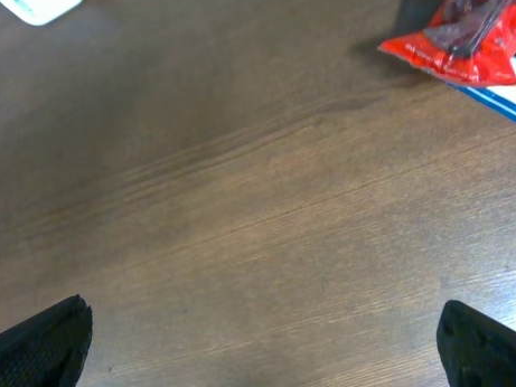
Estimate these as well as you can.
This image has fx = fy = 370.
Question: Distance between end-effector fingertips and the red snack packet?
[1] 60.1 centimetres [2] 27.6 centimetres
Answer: 2

